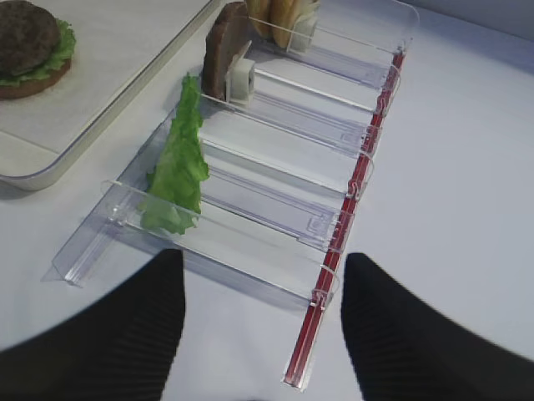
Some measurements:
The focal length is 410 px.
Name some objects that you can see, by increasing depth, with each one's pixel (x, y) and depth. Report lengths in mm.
- green lettuce leaf: [178, 173]; 274 mm
- brown burger patty: [228, 35]; 336 mm
- brown burger patty: [27, 88]; 371 mm
- brown burger patty: [29, 33]; 376 mm
- green lettuce leaf: [64, 51]; 386 mm
- white tray: [122, 44]; 437 mm

